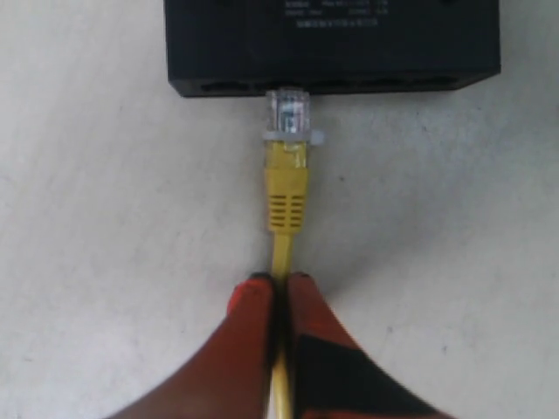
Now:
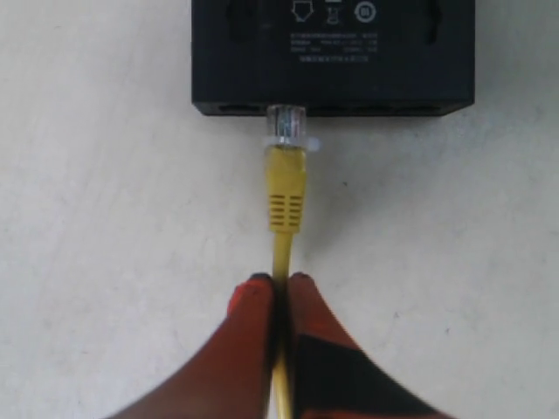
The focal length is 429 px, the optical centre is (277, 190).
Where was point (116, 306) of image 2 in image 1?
[67, 307]
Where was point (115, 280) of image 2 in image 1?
[67, 277]
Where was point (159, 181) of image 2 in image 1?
[125, 162]
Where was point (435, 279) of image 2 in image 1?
[437, 290]
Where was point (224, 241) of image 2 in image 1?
[199, 236]
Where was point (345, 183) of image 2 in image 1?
[343, 176]
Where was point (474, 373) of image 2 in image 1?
[473, 394]
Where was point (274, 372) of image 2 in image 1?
on the gripper
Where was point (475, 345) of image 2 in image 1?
[476, 364]
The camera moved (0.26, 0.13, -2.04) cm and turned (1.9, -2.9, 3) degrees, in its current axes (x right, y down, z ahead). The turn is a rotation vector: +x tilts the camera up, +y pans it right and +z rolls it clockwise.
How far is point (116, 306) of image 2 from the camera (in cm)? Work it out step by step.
Match in image 1: (67, 307)
Lens distortion: small
With the camera's turn undone = (67, 307) rotated by (-1.9, 2.9, -3) degrees = (98, 330)
Disparity in y = 330 - 306 = 24 px
Pixels from centre = 330 - 190 = 140 px
Depth = (focal length × move down - pixels from centre × move ahead) / disparity = (429 × 0.13 - 140 × (-2.04)) / 24 = (55.77 - (-285.6)) / 24 = 341.37 / 24 = 14.2 cm
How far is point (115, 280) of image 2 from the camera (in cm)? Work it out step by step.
Match in image 1: (67, 277)
Lens distortion: small
With the camera's turn undone = (67, 277) rotated by (-1.9, 2.9, -3) degrees = (97, 300)
Disparity in y = 300 - 280 = 20 px
Pixels from centre = 300 - 190 = 110 px
Depth = (focal length × move down - pixels from centre × move ahead) / disparity = (429 × 0.13 - 110 × (-2.04)) / 20 = (55.77 - (-224.4)) / 20 = 280.17 / 20 = 14.0 cm
